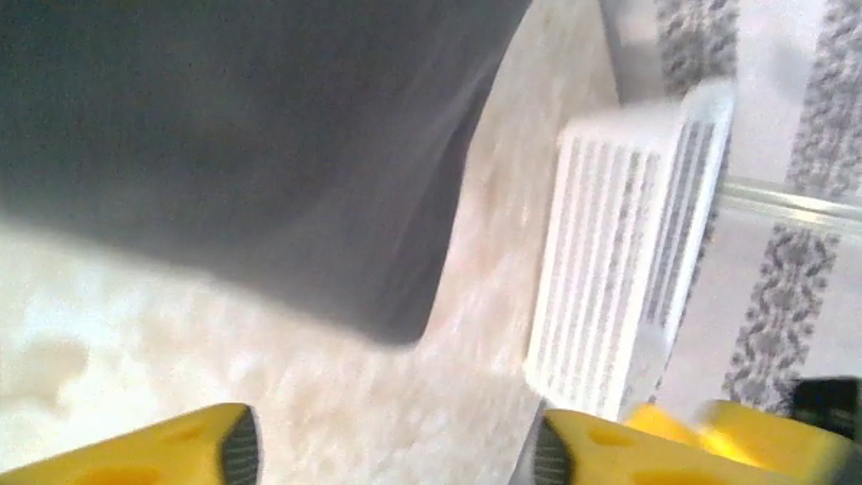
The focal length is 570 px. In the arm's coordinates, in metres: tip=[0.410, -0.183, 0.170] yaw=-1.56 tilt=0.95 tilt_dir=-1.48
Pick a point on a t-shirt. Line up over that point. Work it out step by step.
T-shirt: pixel (215, 80)
Where the gripper would land: (11, 234)
Error right in the image ≈ 0.079 m
Error up in the image ≈ 0.037 m
Image right, in the arm's axes = (cos(yaw), sin(yaw)) = (cos(-1.56), sin(-1.56)) = (0.011, -1.000)
Image up, in the arm's axes = (-sin(yaw), cos(yaw)) = (1.000, 0.011)
Move = error right × image right + error up × image up = 0.079 × (0.011, -1.000) + 0.037 × (1.000, 0.011) = (0.038, -0.079) m
Target = tip + move = (0.410, -0.183) + (0.038, -0.079) = (0.448, -0.262) m
Length of the move = √(0.038² + (-0.079)²) = 0.088 m
Lined up to begin with (within 0.02 m)? 0.088 ≥ 0.02, so no
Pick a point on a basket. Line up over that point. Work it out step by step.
Basket: pixel (632, 269)
Where the gripper would land: (11, 234)
Error right in the image ≈ 0.392 m
Error up in the image ≈ -0.138 m
Image right, in the arm's axes = (cos(yaw), sin(yaw)) = (cos(-1.56), sin(-1.56)) = (0.011, -1.000)
Image up, in the arm's axes = (-sin(yaw), cos(yaw)) = (1.000, 0.011)
Move = error right × image right + error up × image up = 0.392 × (0.011, -1.000) + (-0.138) × (1.000, 0.011) = (-0.134, -0.394) m
Target = tip + move = (0.410, -0.183) + (-0.134, -0.394) = (0.276, -0.577) m
Length of the move = √((-0.134)² + (-0.394)²) = 0.416 m
Lined up to begin with (within 0.02 m)? 0.416 ≥ 0.02, so no
